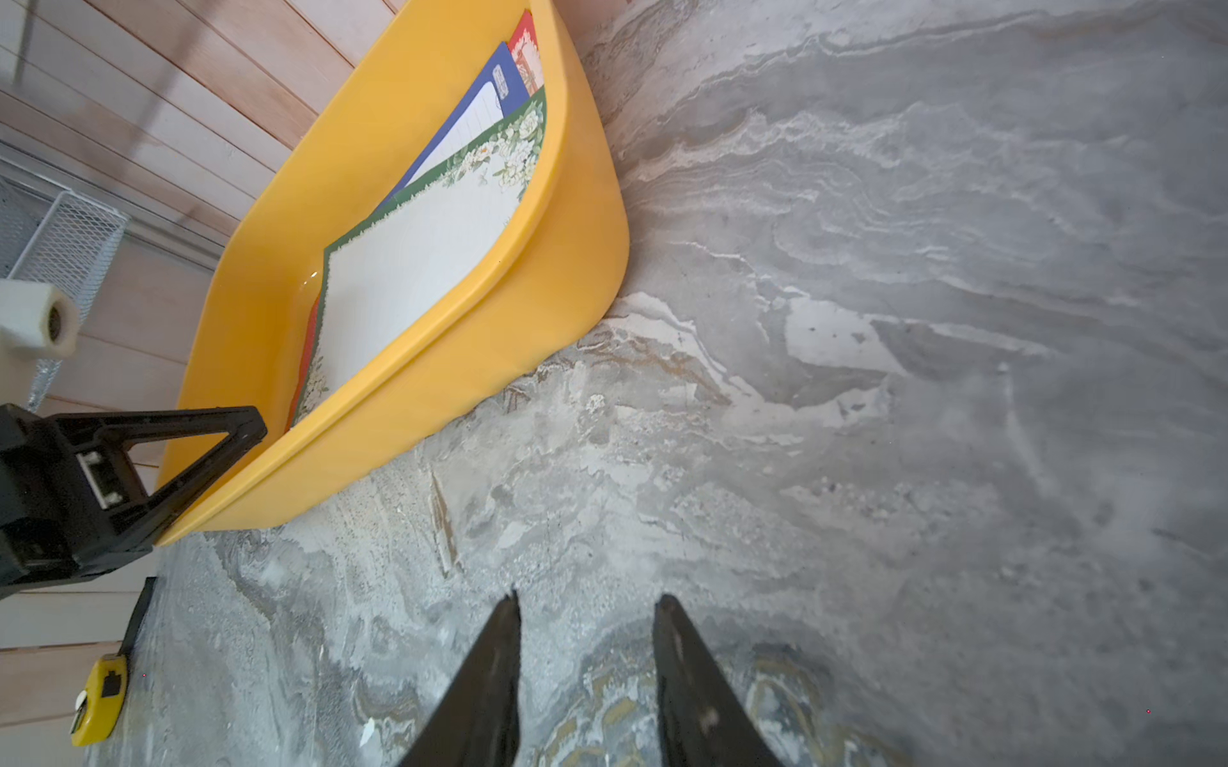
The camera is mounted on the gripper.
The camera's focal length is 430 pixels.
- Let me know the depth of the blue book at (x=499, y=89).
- About 27.1 centimetres
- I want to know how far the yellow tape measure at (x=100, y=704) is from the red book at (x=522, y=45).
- About 63.0 centimetres
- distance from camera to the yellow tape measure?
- About 38.9 centimetres
